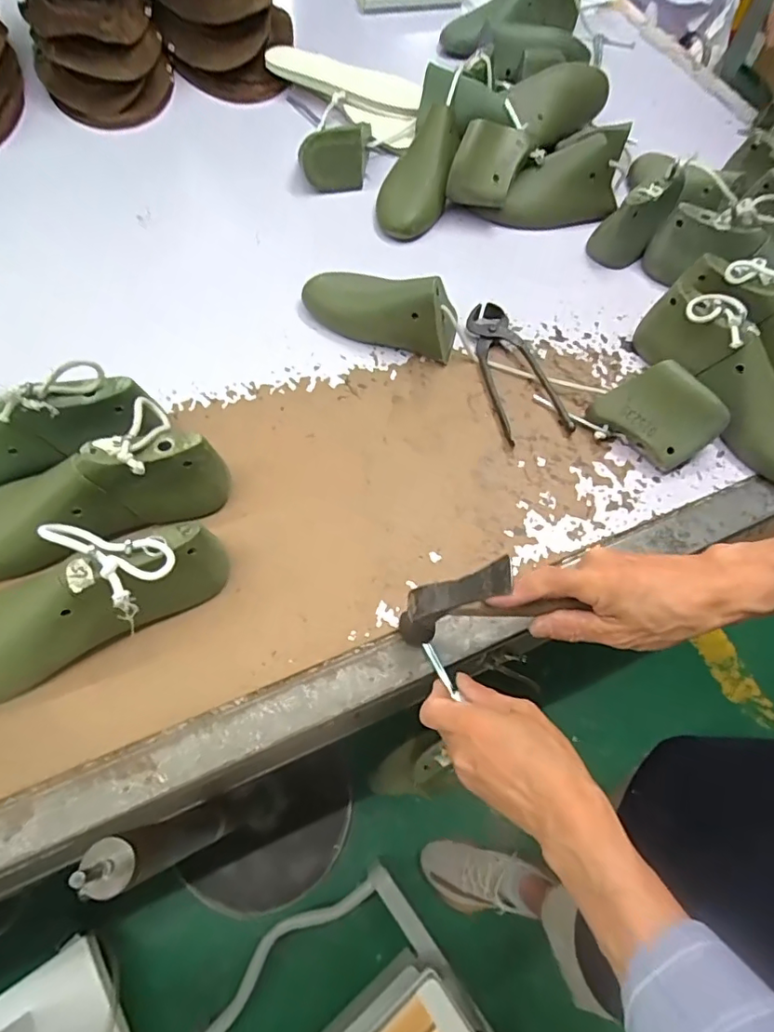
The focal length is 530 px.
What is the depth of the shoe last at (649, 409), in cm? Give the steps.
Opposite edges: (621, 382), (702, 449)
Actual size parallel to the image plane ≈ 10.0 cm
Apparent size = √((702 − 621)² + (449 − 382)²) = 105 px
Depth = focal length × actual size ÷ apparent size = 530 × 10.0 ÷ 105 = 50.5 cm
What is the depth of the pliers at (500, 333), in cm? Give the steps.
Opposite edges: (497, 305), (567, 433)
Actual size parallel to the image plane ≈ 15.3 cm
Apparent size = √((567 − 497)² + (433 − 305)²) = 146 px
Depth = focal length × actual size ÷ apparent size = 530 × 15.3 ÷ 146 = 55.5 cm
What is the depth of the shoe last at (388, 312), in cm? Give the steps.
Opposite edges: (301, 290), (455, 330)
Actual size parallel to the image plane ≈ 16.4 cm
Apparent size = √((455 − 301)² + (330 − 290)²) = 159 px
Depth = focal length × actual size ÷ apparent size = 530 × 16.4 ÷ 159 = 54.7 cm
